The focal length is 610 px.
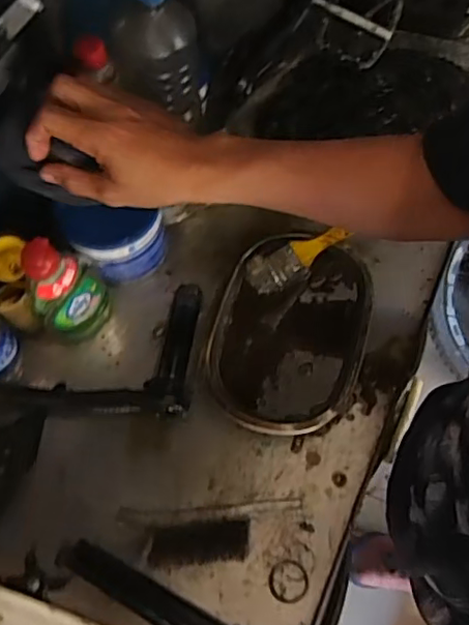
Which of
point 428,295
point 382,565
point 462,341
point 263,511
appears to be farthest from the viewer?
point 462,341

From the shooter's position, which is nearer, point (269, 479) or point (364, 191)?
point (364, 191)

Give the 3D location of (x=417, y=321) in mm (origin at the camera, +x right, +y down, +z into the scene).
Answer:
(195, 8, 644)

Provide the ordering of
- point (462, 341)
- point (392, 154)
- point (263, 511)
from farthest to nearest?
point (462, 341), point (263, 511), point (392, 154)

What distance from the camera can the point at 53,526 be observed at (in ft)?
1.902

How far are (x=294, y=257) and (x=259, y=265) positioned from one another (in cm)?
3.8

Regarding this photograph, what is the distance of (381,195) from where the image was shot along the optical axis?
47.4 centimetres

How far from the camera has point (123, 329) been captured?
662 millimetres

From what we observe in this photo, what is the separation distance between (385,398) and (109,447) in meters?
0.276

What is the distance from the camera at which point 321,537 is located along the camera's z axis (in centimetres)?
55.9

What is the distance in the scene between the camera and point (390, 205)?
47.6 cm

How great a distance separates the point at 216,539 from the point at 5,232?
0.348m

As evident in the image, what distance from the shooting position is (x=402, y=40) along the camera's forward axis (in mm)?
774

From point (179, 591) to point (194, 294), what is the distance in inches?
11.00

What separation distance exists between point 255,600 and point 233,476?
0.351 feet

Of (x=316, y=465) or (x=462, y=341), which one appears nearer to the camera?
(x=316, y=465)

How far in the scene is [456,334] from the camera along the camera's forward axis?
1.387 metres

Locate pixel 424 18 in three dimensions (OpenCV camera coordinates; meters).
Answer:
(0.247, -0.382, 0.765)

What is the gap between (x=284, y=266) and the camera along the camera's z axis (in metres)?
0.643

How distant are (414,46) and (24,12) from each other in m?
0.501

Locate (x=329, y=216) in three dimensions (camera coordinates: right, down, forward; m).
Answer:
(0.079, -0.079, 0.496)

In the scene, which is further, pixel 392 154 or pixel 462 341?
pixel 462 341

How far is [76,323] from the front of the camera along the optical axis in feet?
1.998
